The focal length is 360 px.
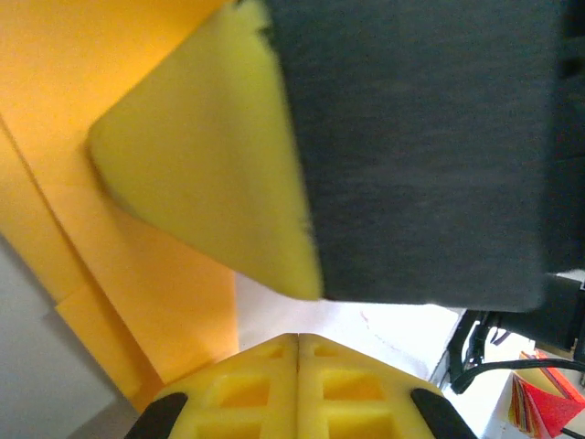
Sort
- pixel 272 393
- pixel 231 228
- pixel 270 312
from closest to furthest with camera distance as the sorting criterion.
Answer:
pixel 231 228
pixel 272 393
pixel 270 312

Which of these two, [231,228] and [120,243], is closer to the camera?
[231,228]

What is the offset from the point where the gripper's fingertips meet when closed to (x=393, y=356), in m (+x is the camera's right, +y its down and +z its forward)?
(0.053, 0.039, 0.100)

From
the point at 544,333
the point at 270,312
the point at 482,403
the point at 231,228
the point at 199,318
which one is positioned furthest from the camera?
the point at 482,403

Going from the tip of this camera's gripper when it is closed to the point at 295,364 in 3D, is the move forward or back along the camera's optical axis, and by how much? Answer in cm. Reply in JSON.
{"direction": "back", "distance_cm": 2.0}

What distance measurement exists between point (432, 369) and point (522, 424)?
59.7 centimetres

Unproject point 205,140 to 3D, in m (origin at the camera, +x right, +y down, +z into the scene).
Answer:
(-0.009, -0.008, 0.039)

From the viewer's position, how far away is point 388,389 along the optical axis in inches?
2.51

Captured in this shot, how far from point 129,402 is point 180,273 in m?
0.031

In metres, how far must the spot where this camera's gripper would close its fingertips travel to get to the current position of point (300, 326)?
0.030

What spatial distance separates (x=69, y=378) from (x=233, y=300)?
38 mm

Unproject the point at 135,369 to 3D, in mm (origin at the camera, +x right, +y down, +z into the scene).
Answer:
(-34, 32, 77)

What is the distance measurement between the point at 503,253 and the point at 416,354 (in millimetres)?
203

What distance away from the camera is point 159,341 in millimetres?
78

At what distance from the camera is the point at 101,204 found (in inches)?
2.49

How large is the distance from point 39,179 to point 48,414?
1.78 inches

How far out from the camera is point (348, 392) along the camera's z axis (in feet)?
0.239

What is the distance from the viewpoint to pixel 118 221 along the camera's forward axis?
0.066m

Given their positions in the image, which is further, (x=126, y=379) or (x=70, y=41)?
(x=126, y=379)

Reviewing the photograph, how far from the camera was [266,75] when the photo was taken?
3.2 centimetres

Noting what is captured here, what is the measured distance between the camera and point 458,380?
0.282 meters

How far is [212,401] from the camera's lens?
0.205 ft

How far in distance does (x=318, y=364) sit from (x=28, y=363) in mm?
53

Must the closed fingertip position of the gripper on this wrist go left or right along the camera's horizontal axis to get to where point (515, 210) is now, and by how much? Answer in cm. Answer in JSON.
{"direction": "right", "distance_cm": 2.4}

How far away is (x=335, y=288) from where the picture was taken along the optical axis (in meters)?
0.041

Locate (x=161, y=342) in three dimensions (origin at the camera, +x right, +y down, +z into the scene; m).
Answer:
(-0.029, 0.027, 0.078)
